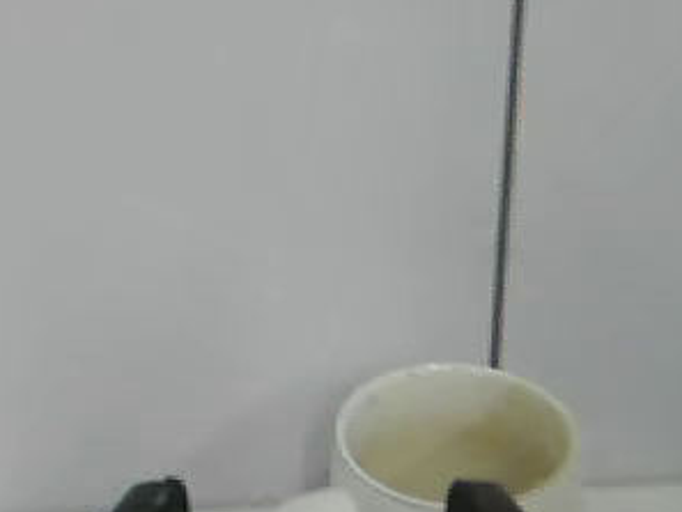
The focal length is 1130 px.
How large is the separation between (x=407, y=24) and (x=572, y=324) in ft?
0.463

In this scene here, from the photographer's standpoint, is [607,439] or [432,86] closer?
[432,86]

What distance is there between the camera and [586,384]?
0.461 meters

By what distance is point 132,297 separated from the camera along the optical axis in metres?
0.419

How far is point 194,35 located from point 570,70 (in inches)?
5.15

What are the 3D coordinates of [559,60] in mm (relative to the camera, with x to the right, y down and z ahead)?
(75, -67, 396)

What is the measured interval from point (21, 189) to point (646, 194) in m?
0.227

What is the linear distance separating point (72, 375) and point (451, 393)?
0.145 metres

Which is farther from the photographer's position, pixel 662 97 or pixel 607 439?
pixel 607 439

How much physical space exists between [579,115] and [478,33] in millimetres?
50

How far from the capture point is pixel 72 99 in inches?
14.99

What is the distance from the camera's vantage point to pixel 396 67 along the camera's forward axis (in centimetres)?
38.9

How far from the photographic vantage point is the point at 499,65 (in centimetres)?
39.3

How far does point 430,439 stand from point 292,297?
0.074m

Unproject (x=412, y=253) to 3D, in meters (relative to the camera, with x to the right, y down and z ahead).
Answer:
(0.027, -0.001, 0.424)

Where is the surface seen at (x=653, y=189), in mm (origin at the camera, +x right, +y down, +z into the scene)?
(115, -24, 423)

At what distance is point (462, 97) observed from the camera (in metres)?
0.398

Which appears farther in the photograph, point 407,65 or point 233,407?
point 233,407

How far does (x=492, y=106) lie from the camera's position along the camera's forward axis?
0.400m

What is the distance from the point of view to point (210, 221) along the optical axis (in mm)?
408

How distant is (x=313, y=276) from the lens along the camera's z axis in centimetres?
42.4
